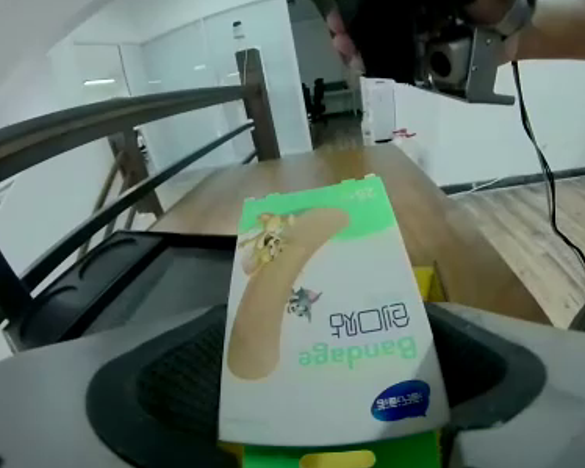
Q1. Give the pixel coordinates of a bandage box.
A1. (327, 309)

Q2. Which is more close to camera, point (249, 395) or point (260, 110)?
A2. point (249, 395)

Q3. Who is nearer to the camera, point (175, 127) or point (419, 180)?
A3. point (419, 180)

